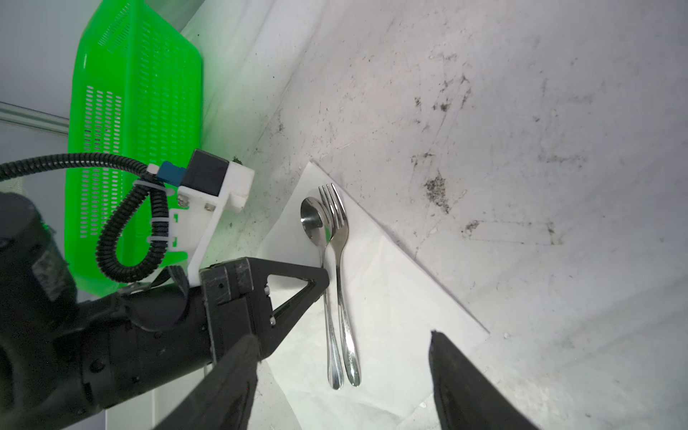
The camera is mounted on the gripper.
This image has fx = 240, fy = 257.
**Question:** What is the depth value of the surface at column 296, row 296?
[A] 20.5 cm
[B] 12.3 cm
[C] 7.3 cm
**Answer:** [A] 20.5 cm

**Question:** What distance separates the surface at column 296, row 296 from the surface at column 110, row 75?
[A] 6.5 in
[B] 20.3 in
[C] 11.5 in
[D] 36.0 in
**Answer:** [B] 20.3 in

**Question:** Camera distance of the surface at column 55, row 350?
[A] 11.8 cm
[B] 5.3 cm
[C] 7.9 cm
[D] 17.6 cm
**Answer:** [A] 11.8 cm

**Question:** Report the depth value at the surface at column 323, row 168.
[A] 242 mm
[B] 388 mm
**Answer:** [A] 242 mm

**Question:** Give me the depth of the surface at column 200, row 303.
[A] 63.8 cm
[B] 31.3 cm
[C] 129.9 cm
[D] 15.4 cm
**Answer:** [D] 15.4 cm

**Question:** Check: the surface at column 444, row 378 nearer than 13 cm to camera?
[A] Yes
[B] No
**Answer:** [A] Yes

